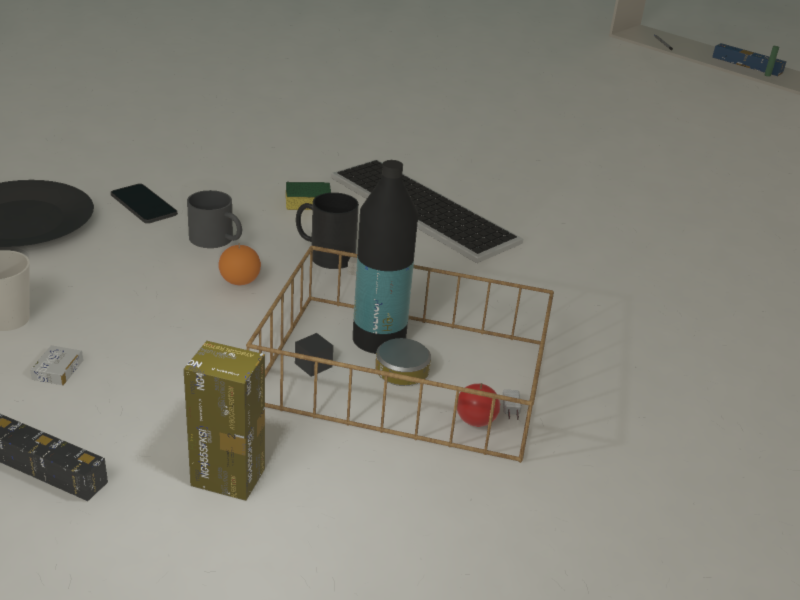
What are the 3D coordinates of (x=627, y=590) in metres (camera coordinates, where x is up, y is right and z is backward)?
(-0.351, 0.275, -1.137)

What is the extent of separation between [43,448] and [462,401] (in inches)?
22.24

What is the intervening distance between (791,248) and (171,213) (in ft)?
4.072

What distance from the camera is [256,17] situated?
2.930m

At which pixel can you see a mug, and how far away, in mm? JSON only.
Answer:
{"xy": [331, 227], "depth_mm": 1662}

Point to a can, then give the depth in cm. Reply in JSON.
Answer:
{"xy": [403, 360], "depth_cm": 143.3}

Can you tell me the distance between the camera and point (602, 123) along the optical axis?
7.895 ft

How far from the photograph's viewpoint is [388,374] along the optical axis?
4.215 feet

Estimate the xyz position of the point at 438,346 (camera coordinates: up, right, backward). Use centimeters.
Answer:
(-7.6, 6.3, -153.1)

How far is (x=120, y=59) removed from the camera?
8.292 feet

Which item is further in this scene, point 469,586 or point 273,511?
point 273,511

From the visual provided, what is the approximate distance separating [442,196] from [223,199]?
45.9cm

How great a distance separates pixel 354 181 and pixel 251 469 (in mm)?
909

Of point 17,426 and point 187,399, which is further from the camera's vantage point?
point 17,426

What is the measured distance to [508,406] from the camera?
138.9 centimetres

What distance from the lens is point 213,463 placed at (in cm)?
119.2

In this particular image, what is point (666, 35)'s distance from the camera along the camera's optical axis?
3.076 meters

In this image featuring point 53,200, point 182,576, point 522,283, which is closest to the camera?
point 182,576

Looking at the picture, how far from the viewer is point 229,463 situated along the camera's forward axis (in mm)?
1184
